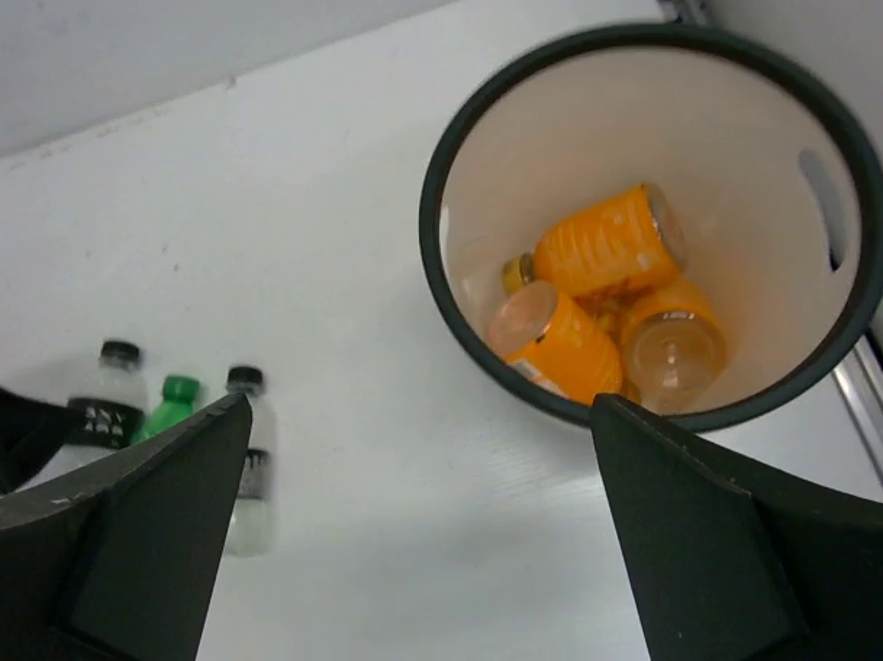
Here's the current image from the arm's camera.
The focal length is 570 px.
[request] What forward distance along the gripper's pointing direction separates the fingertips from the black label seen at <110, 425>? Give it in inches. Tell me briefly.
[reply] About 6.9 inches.
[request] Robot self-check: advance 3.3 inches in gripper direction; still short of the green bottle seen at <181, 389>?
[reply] yes
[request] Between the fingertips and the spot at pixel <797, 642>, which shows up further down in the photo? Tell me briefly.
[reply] In the photo, the spot at pixel <797, 642> appears further down.
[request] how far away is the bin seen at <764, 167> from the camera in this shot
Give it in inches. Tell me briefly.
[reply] Maybe 11.2 inches.
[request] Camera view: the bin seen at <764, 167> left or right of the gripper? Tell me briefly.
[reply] Right, judging by the image.
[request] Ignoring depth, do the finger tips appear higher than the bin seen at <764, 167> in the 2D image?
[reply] No.
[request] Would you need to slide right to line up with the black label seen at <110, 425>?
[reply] no
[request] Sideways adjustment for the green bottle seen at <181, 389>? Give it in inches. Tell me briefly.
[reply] Around 8.2 inches left.
